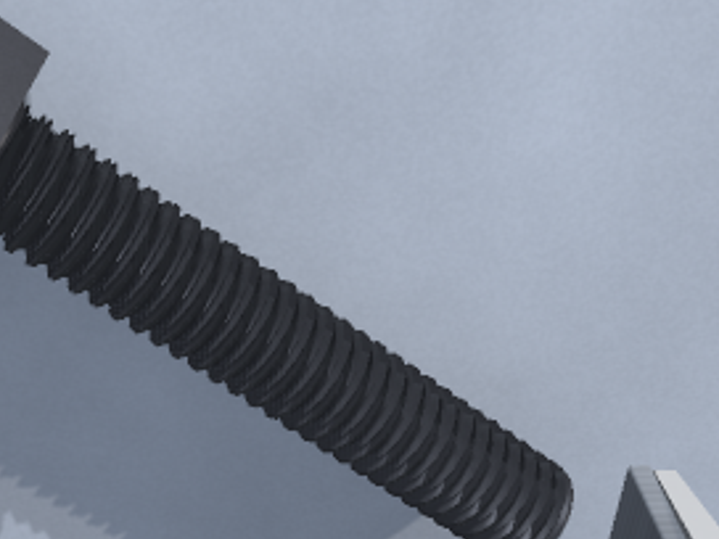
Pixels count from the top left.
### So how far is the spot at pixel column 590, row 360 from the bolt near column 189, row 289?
The Euclidean distance from the spot at pixel column 590, row 360 to the bolt near column 189, row 289 measures 6.3 cm.

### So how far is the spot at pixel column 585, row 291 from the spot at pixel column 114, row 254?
The Euclidean distance from the spot at pixel column 585, row 291 to the spot at pixel column 114, row 254 measures 6.6 cm.

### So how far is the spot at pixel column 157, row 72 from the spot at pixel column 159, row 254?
The Euclidean distance from the spot at pixel column 157, row 72 to the spot at pixel column 159, row 254 measures 2.3 cm.

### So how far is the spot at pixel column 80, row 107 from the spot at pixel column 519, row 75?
The Euclidean distance from the spot at pixel column 80, row 107 to the spot at pixel column 519, row 75 measures 5.3 cm.

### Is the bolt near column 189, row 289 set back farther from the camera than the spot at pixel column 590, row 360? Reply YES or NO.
NO.

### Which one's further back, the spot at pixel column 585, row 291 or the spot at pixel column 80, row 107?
As for the spot at pixel column 585, row 291 and the spot at pixel column 80, row 107, the farther away is the spot at pixel column 585, row 291.

